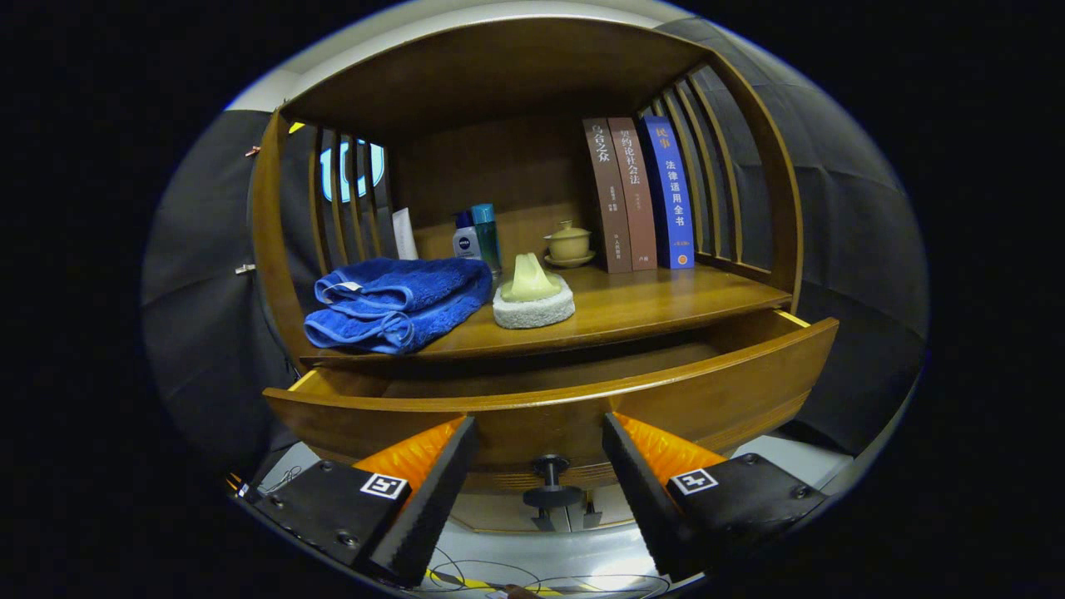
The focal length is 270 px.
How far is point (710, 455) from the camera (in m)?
0.077
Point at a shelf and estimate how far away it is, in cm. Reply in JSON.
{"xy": [632, 312], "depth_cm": 22.4}
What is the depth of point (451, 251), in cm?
51.1
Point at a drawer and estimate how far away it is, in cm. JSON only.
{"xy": [699, 399], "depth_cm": 12.7}
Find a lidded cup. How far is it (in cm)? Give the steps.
Pixel: (569, 244)
Opposite edges: (547, 244), (589, 244)
Span in pixels = 589 − 547 = 42 px
Physical span ≈ 6.8 cm
Depth = focal length × physical span / span in pixels = 270 × 6.8 / 42 = 43.7 cm
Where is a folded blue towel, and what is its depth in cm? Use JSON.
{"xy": [395, 304], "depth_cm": 22.1}
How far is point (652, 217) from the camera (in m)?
0.335
